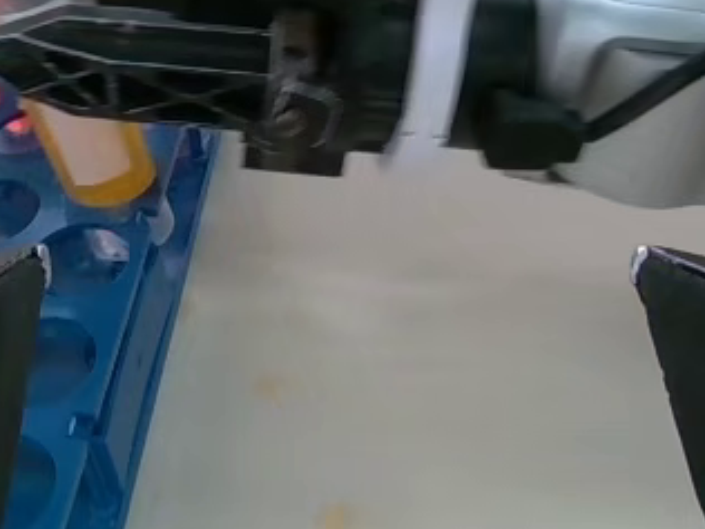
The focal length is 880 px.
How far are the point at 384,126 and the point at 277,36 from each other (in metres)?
0.035

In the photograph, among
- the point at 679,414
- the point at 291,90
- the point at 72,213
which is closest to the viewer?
the point at 679,414

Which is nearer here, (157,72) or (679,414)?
(679,414)

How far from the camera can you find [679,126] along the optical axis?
0.221 meters

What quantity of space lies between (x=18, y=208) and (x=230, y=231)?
0.256 ft

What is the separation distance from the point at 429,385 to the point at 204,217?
108 mm

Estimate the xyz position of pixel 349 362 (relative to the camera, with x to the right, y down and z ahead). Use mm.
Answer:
(-2, 30, 274)

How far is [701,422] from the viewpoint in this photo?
9.4cm

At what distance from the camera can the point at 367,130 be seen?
0.217 meters

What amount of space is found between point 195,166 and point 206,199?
0.054 ft

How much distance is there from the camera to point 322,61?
0.204 meters

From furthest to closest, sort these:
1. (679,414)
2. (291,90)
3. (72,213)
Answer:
(72,213) → (291,90) → (679,414)

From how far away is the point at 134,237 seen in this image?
0.251 metres

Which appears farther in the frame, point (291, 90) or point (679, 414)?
point (291, 90)

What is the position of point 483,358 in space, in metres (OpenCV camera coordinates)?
(0.039, 0.028, 0.271)

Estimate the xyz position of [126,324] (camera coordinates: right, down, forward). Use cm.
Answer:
(-6.0, 1.6, 23.0)

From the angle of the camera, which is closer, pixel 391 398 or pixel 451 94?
pixel 451 94

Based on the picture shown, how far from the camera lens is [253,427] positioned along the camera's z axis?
260 mm

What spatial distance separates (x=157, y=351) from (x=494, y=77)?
12.8 cm

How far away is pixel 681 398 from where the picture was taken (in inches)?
3.88

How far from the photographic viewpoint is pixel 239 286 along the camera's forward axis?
298 millimetres

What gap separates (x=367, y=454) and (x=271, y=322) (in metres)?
0.058

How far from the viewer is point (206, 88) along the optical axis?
0.683 feet
